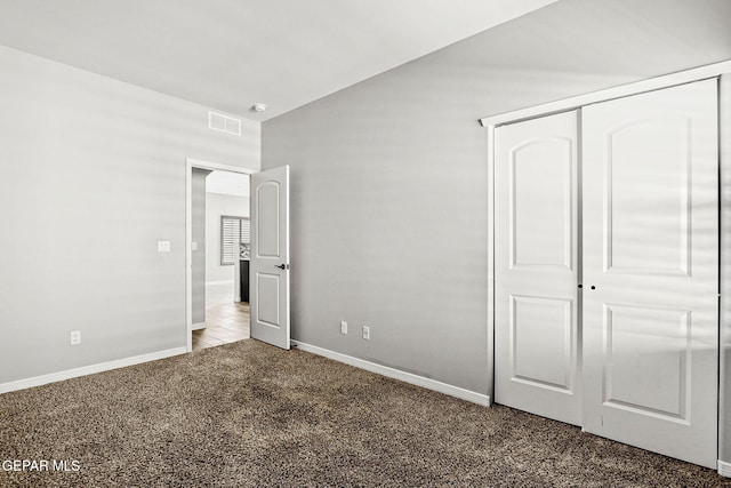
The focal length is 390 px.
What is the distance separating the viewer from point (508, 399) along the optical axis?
275 centimetres

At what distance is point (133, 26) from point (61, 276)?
2118 mm

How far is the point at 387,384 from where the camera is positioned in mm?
3193

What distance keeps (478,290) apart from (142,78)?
3525 millimetres

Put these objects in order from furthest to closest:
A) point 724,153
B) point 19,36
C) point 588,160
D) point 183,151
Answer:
point 183,151
point 19,36
point 588,160
point 724,153

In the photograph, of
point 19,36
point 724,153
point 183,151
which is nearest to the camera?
point 724,153

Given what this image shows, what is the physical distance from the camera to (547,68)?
8.26ft

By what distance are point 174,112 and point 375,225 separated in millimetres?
2453

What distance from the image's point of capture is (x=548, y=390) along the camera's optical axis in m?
2.56

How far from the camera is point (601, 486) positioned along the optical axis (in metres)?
1.87

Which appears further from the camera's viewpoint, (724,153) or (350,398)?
(350,398)

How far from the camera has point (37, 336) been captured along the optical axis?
10.4 feet

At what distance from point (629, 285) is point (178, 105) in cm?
430

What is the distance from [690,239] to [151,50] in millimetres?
3877

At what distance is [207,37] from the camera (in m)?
2.87

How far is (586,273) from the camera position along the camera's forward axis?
93.7 inches

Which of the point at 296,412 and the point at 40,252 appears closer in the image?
the point at 296,412

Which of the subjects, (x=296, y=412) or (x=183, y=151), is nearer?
(x=296, y=412)

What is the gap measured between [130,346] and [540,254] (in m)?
3.75

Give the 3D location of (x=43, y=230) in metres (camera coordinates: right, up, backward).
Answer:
(-2.66, 0.11, -3.19)

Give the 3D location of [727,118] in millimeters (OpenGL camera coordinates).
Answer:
(1817, 632, -1937)

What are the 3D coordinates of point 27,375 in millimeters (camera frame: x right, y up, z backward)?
(-2729, -1062, -3115)

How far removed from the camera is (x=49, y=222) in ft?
10.6
